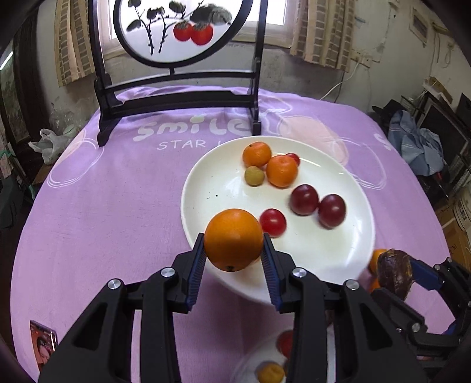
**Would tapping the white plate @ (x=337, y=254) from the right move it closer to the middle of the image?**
Yes.

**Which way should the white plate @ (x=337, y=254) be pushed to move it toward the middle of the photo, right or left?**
Left.

